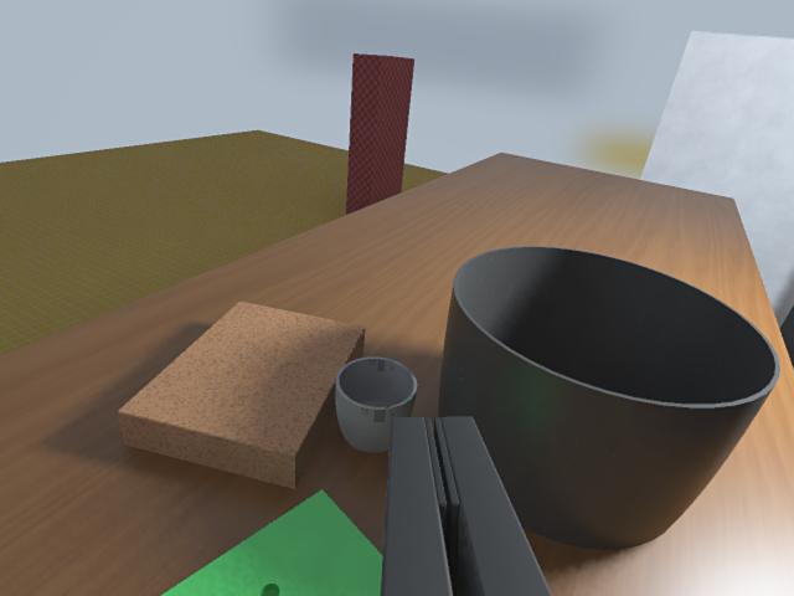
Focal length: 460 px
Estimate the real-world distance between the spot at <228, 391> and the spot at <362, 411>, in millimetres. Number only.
102
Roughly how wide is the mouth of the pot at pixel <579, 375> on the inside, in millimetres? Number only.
198
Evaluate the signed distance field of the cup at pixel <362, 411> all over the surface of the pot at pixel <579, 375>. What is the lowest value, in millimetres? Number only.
18
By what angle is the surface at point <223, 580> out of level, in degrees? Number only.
0
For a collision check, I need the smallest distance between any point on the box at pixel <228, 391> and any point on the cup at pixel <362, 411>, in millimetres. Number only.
5
